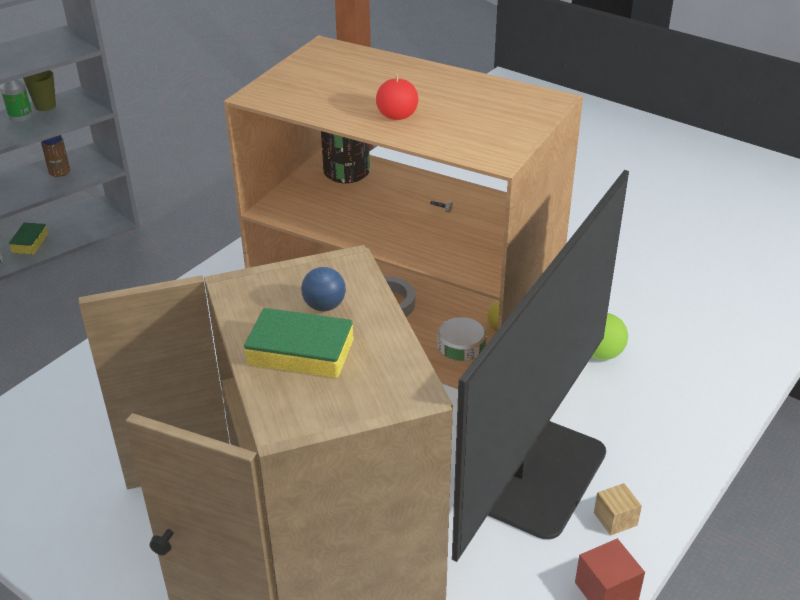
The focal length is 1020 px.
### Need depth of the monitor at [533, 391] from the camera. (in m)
Approx. 1.41 metres

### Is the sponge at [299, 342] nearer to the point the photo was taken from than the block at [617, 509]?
Yes

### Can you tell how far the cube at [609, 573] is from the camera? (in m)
Approx. 1.35 metres

